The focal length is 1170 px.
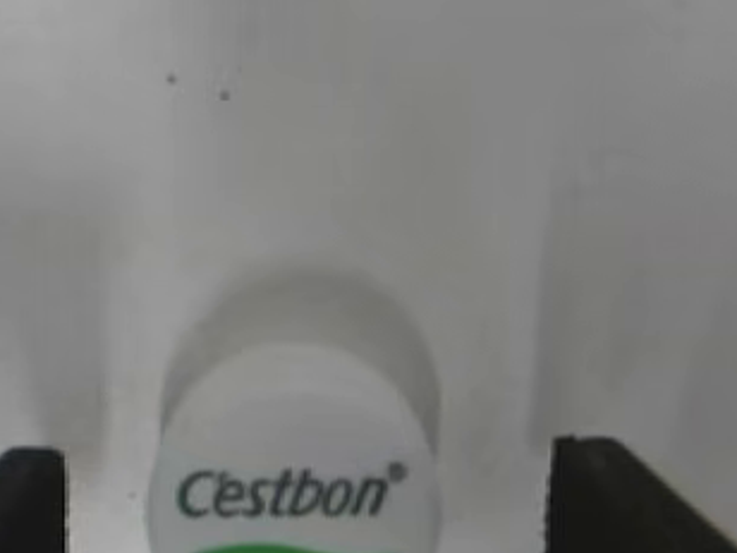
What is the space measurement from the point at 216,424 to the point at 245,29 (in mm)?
40

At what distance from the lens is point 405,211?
0.405 feet

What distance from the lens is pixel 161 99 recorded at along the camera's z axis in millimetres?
119

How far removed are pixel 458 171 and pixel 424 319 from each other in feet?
0.054

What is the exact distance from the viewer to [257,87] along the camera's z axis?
120mm

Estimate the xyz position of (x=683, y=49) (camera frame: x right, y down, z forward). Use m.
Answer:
(0.032, -0.023, 0.120)

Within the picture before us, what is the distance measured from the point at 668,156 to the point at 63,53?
63mm

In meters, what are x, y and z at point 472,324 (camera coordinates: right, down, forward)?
(0.011, 0.005, 0.127)

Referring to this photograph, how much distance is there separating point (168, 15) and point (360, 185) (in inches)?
1.02

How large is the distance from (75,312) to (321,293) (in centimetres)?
2.7

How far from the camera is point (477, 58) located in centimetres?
12.0

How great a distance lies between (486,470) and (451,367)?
1.3 centimetres

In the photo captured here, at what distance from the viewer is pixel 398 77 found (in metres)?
0.120

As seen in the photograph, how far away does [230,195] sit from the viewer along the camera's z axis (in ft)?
0.401

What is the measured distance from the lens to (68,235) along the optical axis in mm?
123

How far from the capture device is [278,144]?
0.121 meters

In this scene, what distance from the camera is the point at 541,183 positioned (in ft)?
0.405

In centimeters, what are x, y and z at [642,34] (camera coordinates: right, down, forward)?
(2.7, -2.4, 12.0)
